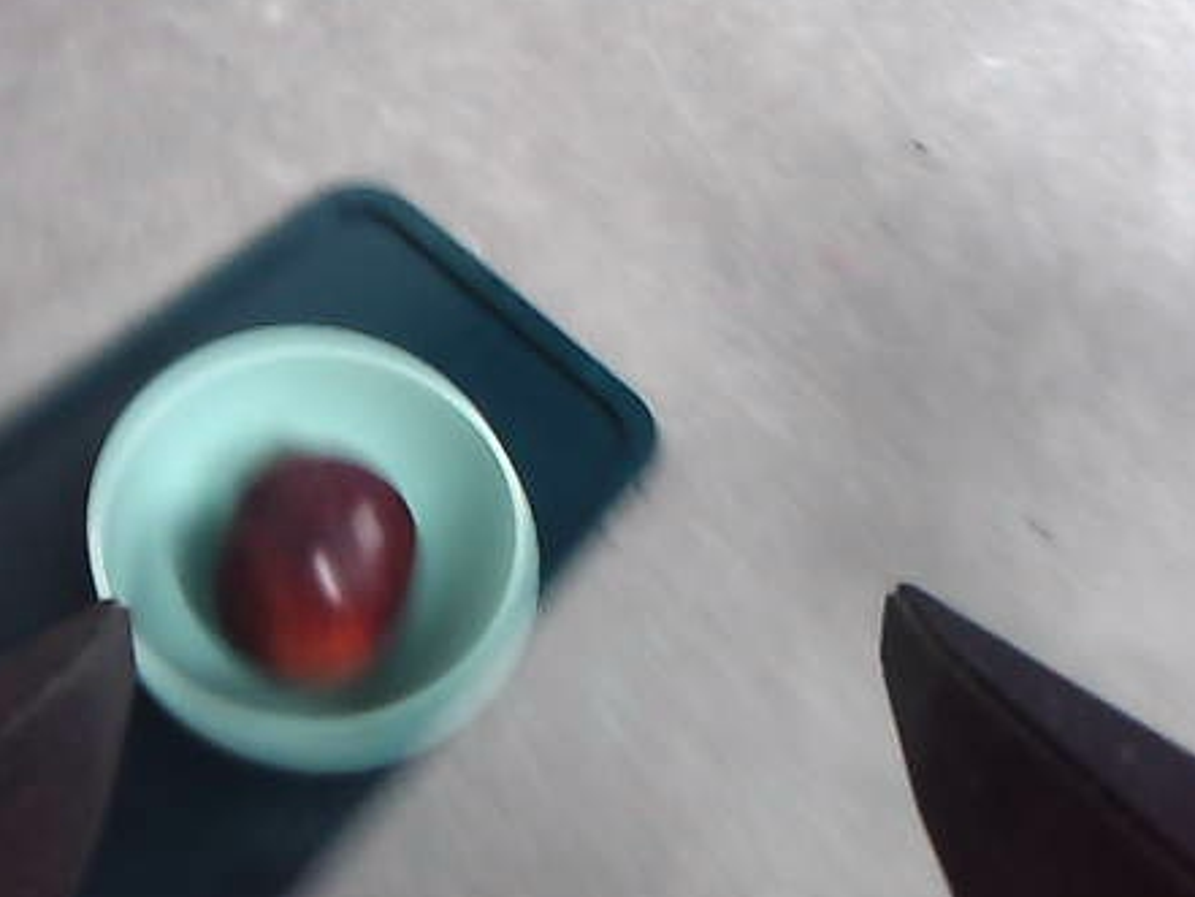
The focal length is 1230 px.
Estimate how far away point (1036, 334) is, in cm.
55.2
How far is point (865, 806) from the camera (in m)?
0.406
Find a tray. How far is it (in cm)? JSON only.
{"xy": [521, 361], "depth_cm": 46.2}
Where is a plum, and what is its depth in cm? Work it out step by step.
Pixel: (318, 565)
Endpoints: (278, 679), (350, 465)
Size in pixels = √((350 - 278)² + (679 - 465)²) = 226 px
True size ≈ 6.5 cm
Distance from the camera = focal length × true size / size in pixels = 1230 × 6.5 / 226 = 35.4 cm
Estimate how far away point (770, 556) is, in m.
0.449
